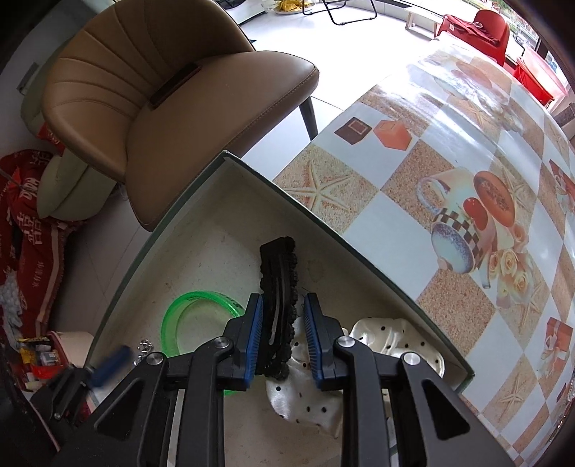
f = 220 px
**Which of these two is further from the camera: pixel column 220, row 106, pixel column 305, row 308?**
It would be pixel column 220, row 106.

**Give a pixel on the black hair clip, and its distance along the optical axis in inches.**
column 278, row 283, 5.0 in

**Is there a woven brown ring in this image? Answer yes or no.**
No

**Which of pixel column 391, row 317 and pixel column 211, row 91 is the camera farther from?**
Pixel column 211, row 91, by depth.

